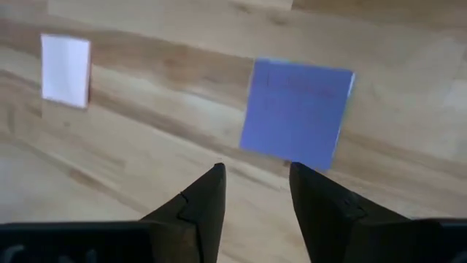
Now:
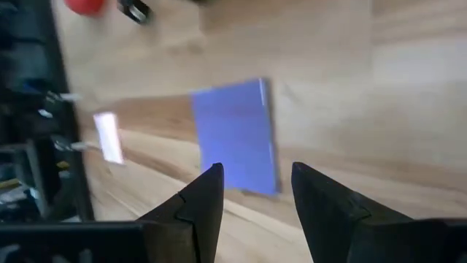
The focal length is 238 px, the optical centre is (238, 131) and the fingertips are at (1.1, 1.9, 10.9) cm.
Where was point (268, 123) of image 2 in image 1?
[343, 110]
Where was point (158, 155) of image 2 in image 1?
[161, 110]
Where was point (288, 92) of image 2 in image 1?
[372, 90]
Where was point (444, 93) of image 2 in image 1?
out of view
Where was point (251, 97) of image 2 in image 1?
[336, 85]
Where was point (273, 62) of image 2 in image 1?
[363, 63]
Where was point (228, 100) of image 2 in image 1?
[305, 79]
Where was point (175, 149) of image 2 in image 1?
[199, 109]
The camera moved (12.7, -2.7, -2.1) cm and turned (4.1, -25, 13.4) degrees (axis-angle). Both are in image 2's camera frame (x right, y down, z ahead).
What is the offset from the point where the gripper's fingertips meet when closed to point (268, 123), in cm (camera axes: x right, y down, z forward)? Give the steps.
Match in image 1: (343, 110)
Lens distortion: small
Corrected for the turn = (343, 110) rotated by (-4.1, 25, -13.4) degrees = (496, 75)
Parallax in x = 496 - 268 = 228 px
Pixels from centre = 496 - 238 = 258 px
Depth = (focal length * move right - pixels from centre * move ahead) / parallax = (238 * 12.7 - 258 * (-2.1)) / 228 = (3022.6 - (-541.8)) / 228 = 3564.4 / 228 = 15.6 cm
Right of the camera = (x - centre x) * depth / focal length = (268 - 238) * 15.6 / 238 = 2.0 cm
Down from the camera = (y - centre y) * depth / focal length = (123 - 131) * 15.6 / 238 = -0.5 cm
From the fingertips = (right, down, depth) - fingertips = (2.0, -0.5, 15.6) - (1.1, 1.9, 10.9) = (0.9, -2.4, 4.7) cm
Is that point where the fingertips would close? no
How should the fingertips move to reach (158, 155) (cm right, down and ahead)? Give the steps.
Match in image 1: (161, 110)
Lens distortion: small
Corrected for the turn = (161, 110) rotated by (-4.1, 25, -13.4) degrees = (266, 133)
Parallax in x = 266 - 158 = 108 px
Pixels from centre = 266 - 238 = 28 px
Depth = (focal length * move right - pixels from centre * move ahead) / parallax = (238 * 12.7 - 28 * (-2.1)) / 108 = (3022.6 - (-58.8)) / 108 = 3081.4 / 108 = 28.5 cm
Right of the camera = (x - centre x) * depth / focal length = (158 - 238) * 28.5 / 238 = -9.6 cm
Down from the camera = (y - centre y) * depth / focal length = (155 - 131) * 28.5 / 238 = 2.9 cm
From the fingertips = (right, down, depth) - fingertips = (-9.6, 2.9, 28.5) - (1.1, 1.9, 10.9) = (-10.7, 1.0, 17.6) cm
Is that point where the fingertips would close? no
